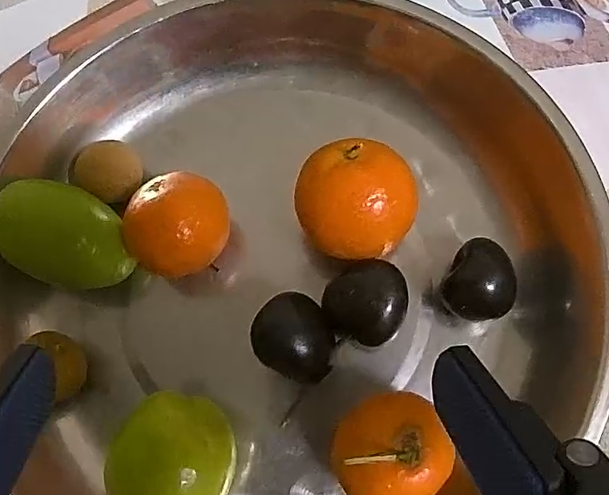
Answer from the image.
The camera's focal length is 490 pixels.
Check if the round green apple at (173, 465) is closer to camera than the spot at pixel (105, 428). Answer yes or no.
yes

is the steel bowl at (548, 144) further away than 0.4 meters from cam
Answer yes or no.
no

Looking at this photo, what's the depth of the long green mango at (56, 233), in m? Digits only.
0.152

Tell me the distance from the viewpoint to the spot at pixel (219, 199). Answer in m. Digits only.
0.163

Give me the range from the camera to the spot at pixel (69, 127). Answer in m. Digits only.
0.179

